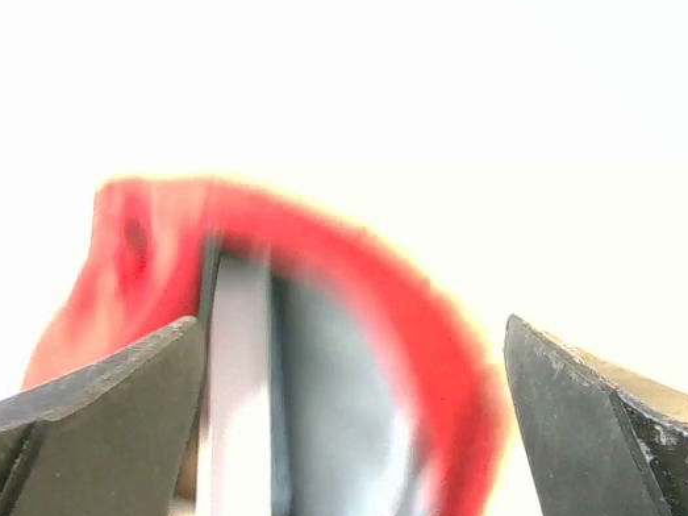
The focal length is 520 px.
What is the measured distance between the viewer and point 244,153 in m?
0.486

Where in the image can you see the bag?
[372,278]

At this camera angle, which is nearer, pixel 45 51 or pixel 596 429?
pixel 596 429

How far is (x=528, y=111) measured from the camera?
0.313 m

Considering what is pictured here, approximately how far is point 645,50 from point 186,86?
0.449 m

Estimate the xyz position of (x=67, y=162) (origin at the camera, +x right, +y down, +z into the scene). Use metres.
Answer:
(-0.378, -0.130, 0.714)

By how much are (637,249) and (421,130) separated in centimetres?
16.2

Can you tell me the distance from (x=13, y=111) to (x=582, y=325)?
715 mm

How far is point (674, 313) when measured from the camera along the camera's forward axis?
0.828ft

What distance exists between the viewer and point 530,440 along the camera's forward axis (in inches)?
4.89

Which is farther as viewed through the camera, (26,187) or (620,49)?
(26,187)

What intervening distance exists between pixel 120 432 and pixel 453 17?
0.344 metres

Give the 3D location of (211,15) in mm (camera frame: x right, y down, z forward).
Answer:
(-140, -256, 550)

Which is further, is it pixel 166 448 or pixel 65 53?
pixel 65 53

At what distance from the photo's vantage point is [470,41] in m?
0.343

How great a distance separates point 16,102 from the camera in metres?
0.674

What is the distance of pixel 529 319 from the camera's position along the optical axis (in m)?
0.300

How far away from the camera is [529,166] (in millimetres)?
309
